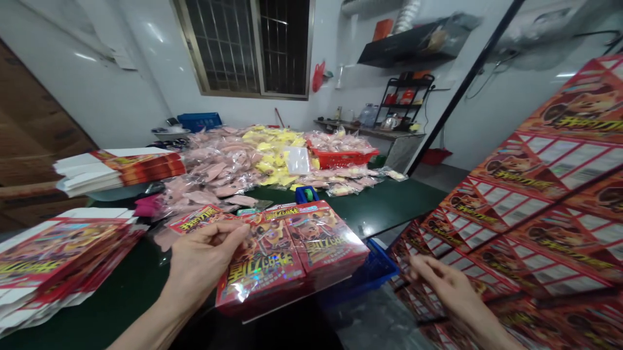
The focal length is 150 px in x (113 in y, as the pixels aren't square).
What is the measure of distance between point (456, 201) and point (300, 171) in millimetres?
541

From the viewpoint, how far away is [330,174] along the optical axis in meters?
0.659

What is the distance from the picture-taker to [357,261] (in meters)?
0.240

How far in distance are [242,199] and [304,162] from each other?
0.322 m

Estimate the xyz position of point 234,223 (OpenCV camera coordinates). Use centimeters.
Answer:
(-10.2, 8.9, 21.8)

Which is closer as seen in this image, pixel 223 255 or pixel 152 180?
pixel 223 255

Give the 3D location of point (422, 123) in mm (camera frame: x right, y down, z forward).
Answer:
(1281, -777, 1716)

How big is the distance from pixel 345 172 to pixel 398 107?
1.802m

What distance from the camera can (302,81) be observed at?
2307 mm

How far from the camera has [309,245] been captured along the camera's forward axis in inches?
9.19

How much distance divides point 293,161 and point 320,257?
1.776 feet

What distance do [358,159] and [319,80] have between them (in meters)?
2.195

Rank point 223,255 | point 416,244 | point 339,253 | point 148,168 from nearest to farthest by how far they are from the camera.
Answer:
point 223,255, point 339,253, point 148,168, point 416,244

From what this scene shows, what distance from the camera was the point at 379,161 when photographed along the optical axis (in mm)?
2283

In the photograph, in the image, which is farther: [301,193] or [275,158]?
[275,158]

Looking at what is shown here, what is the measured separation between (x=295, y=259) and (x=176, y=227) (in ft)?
1.020

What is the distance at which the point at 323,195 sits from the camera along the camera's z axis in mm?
613

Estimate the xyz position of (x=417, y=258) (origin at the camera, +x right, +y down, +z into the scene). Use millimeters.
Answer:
(188, 188, 263)

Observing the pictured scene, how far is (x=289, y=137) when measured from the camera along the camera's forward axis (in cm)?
94.6

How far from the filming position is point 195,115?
4.842ft

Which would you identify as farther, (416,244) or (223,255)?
(416,244)

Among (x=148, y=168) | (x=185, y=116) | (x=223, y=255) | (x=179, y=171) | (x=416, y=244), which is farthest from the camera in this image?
(x=185, y=116)

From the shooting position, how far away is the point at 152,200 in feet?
1.625
